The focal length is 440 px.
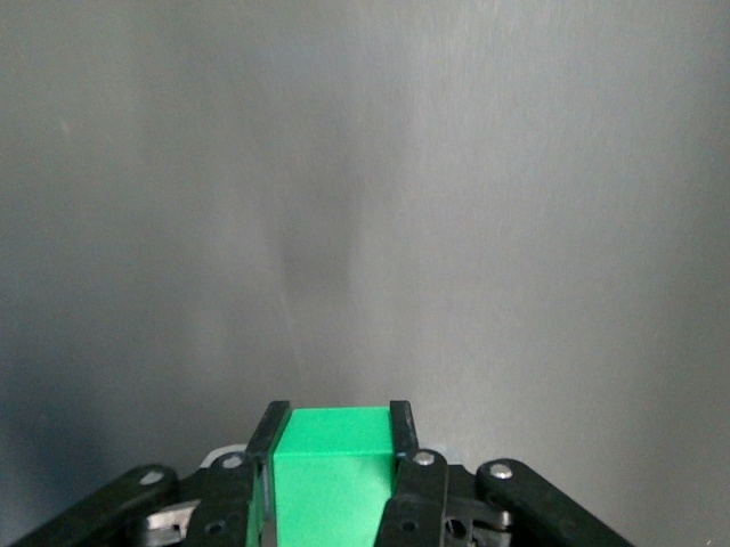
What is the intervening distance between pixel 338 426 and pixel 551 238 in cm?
17.1

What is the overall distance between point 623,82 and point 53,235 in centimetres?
33.1

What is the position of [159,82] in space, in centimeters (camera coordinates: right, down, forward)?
(-11.4, -10.7, 23.9)

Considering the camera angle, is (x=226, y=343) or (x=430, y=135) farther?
(x=226, y=343)

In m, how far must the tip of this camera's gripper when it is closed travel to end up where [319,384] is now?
0.106

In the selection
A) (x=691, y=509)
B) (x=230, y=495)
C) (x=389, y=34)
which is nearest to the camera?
(x=230, y=495)

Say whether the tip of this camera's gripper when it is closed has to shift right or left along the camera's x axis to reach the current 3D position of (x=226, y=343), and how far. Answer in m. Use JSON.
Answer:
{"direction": "left", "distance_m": 0.075}

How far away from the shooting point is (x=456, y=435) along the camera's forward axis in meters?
0.272

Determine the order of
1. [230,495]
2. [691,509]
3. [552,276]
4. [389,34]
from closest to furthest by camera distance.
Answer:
[230,495] → [389,34] → [552,276] → [691,509]

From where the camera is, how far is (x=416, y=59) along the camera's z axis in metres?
0.234

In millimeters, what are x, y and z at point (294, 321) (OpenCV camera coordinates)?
(-44, 26, 262)

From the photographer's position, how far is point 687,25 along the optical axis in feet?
0.749

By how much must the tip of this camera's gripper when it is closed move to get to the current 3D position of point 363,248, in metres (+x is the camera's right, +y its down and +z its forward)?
(0.007, -0.079, 0.089)

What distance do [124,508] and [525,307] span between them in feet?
0.714

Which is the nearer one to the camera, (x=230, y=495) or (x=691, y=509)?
(x=230, y=495)

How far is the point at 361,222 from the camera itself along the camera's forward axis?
0.821ft

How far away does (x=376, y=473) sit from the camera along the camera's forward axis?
128mm

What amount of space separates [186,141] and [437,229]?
5.84 inches

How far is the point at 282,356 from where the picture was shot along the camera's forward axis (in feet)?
0.871

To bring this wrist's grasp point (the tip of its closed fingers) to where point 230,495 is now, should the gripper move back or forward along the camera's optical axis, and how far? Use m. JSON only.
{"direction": "back", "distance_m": 0.063}

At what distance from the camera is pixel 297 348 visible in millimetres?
264

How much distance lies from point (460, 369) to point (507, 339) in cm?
3.3

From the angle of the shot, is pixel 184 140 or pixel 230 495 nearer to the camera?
pixel 230 495

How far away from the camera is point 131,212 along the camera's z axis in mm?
252

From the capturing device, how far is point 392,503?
94mm

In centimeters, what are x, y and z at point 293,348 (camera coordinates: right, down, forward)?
(-4.5, 4.2, 26.4)
